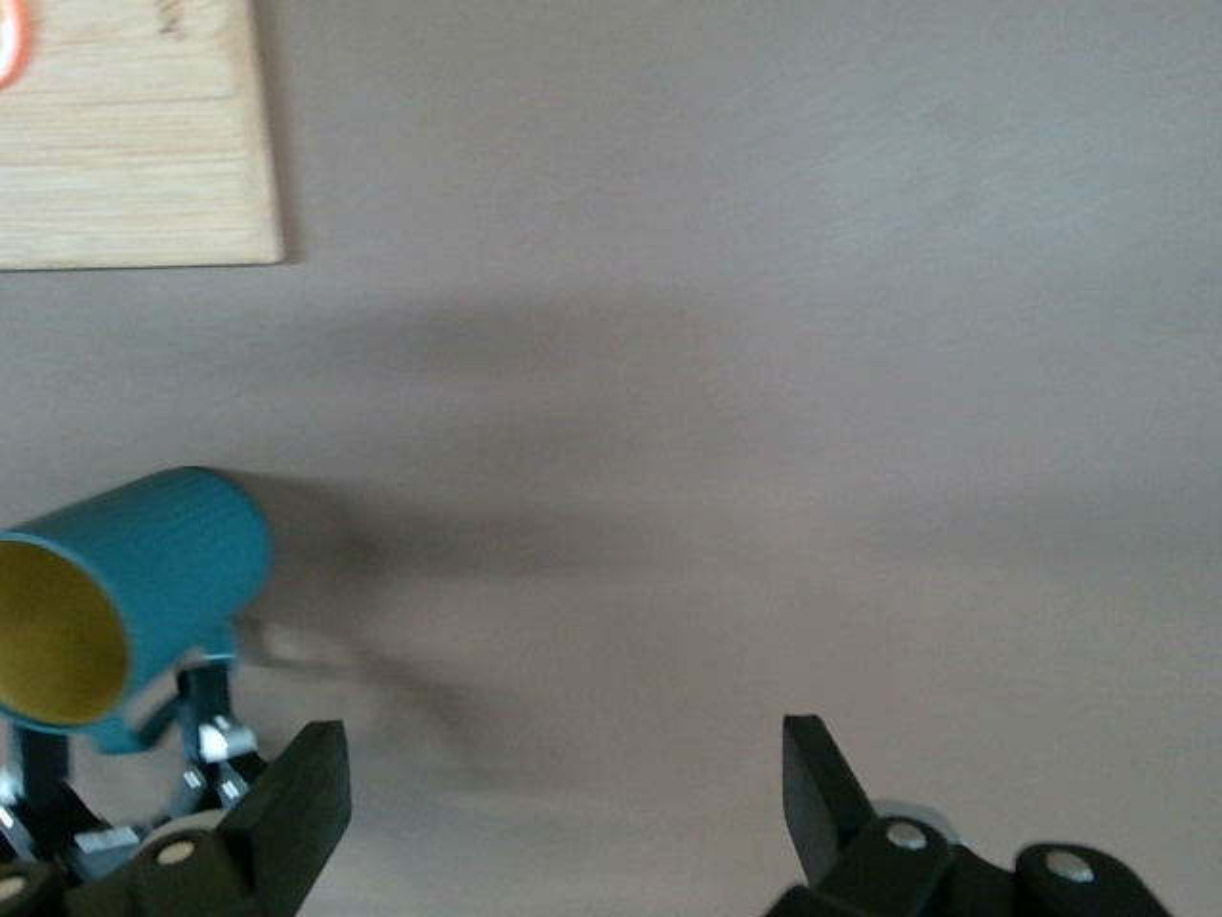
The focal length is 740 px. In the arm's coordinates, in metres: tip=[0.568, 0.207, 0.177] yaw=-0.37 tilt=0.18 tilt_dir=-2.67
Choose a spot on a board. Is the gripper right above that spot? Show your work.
Board: pixel (134, 123)
Spot straight below the gripper: (635, 496)
Offset right in the image ≈ -0.208 m
Offset up in the image ≈ 0.162 m
Image right, in the arm's axes = (cos(yaw), sin(yaw)) = (cos(-0.37), sin(-0.37)) = (0.932, -0.362)
Image up, in the arm's axes = (-sin(yaw), cos(yaw)) = (0.362, 0.932)
Move = offset right × image right + offset up × image up = -0.208 × (0.932, -0.362) + 0.162 × (0.362, 0.932) = (-0.135, 0.226) m
Goal = tip + move = (0.568, 0.207) + (-0.135, 0.226) = (0.433, 0.433) m
Length of the move = √((-0.135)² + 0.226²) = 0.263 m
Lined up (within 0.02 m)? 0.263 ≥ 0.02, so no
